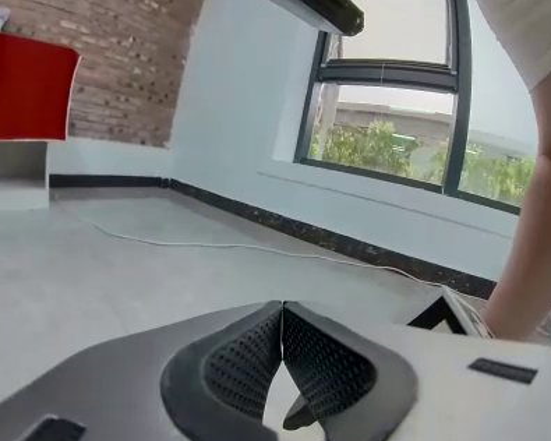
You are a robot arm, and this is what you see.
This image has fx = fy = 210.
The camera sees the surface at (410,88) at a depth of 0.96 m.
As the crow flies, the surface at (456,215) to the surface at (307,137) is 0.98 m.
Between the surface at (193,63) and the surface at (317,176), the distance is 1.52 m.
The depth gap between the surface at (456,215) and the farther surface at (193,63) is 0.75 m.
